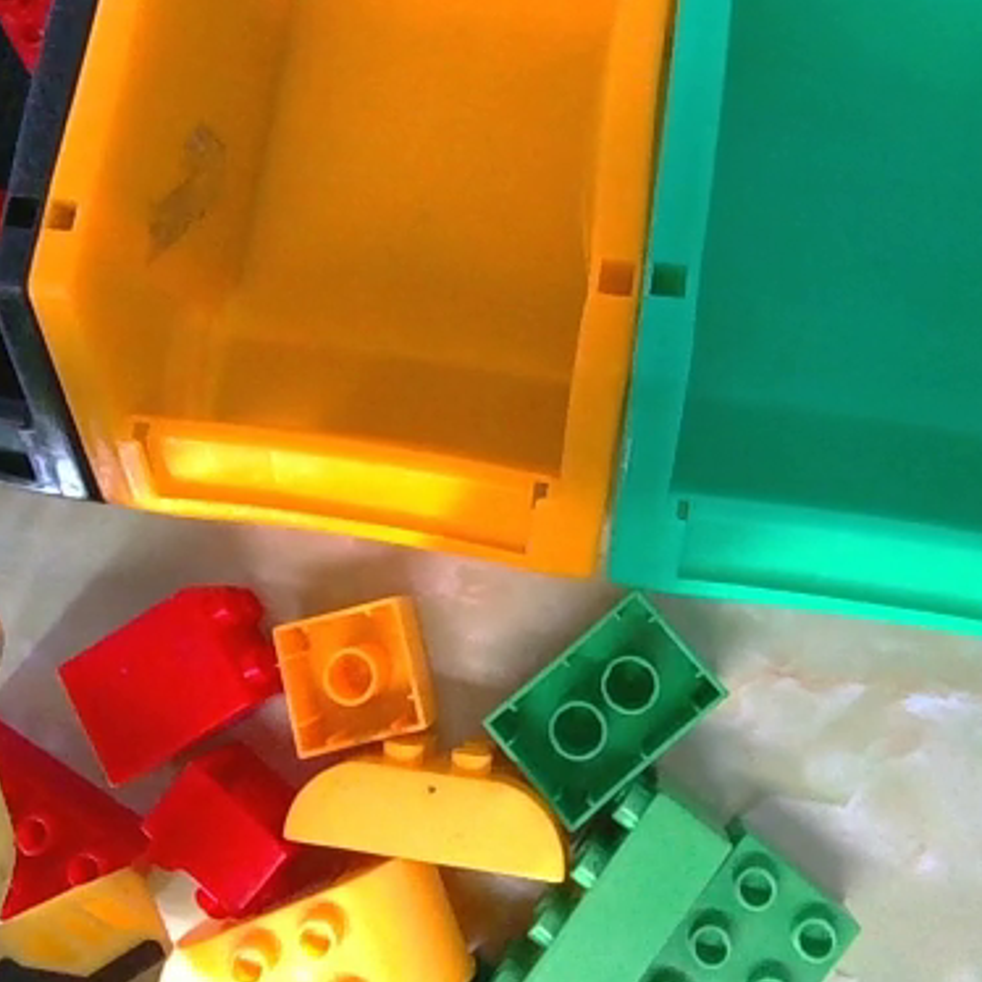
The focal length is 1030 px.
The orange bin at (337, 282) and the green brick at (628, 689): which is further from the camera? The orange bin
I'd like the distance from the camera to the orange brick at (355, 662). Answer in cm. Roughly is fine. Roughly 25 cm
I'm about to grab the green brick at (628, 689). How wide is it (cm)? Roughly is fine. Roughly 3 cm
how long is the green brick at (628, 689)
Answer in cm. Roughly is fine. Roughly 5 cm
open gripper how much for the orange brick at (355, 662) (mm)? Roughly 34 mm
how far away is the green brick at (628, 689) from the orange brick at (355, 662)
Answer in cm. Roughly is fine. Roughly 7 cm
